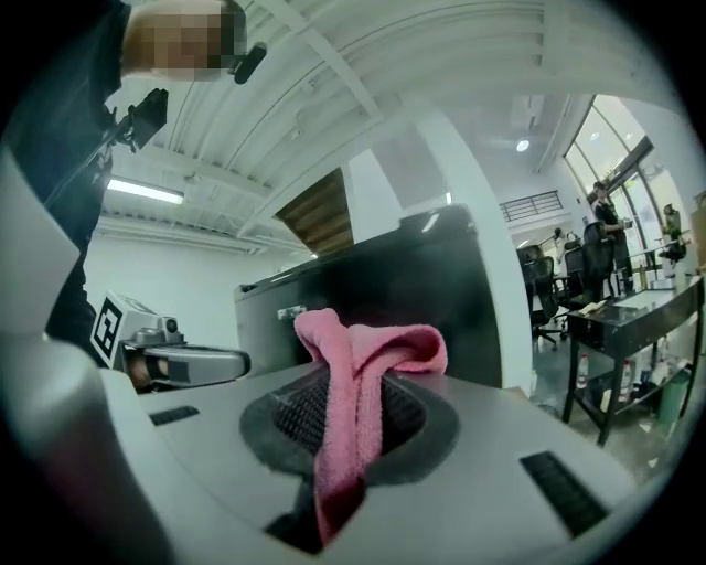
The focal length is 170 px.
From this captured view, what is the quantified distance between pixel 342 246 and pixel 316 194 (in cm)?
102.5

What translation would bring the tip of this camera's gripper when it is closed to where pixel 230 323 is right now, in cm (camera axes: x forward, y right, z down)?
(260.4, -226.5, 80.9)

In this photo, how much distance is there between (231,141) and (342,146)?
47.47 inches

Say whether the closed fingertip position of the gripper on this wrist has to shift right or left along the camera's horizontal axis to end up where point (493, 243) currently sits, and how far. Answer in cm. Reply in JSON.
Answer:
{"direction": "right", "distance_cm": 78.0}

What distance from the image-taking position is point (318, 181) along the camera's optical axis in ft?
6.488

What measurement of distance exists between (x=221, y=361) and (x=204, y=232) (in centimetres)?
354.0

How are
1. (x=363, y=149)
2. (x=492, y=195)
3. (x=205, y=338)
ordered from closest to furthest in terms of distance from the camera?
(x=492, y=195) → (x=363, y=149) → (x=205, y=338)

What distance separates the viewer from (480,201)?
0.747 m

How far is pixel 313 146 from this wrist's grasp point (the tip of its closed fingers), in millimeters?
2150

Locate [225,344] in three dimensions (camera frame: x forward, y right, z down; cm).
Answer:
(253.7, -228.9, 122.6)

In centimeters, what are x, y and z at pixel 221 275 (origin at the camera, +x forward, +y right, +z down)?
(275.2, -248.1, -6.6)

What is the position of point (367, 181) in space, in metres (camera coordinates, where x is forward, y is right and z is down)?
(1.978, 0.244, -1.271)

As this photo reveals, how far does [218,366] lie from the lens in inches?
4.52

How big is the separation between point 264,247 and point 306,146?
88.44 inches

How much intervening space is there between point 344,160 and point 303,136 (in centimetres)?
52.5

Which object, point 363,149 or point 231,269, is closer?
point 363,149

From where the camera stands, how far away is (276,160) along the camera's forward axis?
166.6cm

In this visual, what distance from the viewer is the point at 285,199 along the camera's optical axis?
2055mm

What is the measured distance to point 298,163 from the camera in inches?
66.74

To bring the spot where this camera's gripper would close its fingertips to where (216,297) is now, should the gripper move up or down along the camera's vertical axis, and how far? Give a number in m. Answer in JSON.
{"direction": "down", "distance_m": 0.295}

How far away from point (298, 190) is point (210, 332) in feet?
9.215

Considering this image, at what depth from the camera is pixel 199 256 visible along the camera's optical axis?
7.996 ft

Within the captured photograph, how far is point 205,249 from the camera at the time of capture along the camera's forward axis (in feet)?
8.370

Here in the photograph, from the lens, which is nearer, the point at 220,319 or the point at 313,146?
the point at 313,146

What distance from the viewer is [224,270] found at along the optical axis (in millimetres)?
2819

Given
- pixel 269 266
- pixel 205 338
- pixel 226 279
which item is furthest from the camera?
pixel 269 266
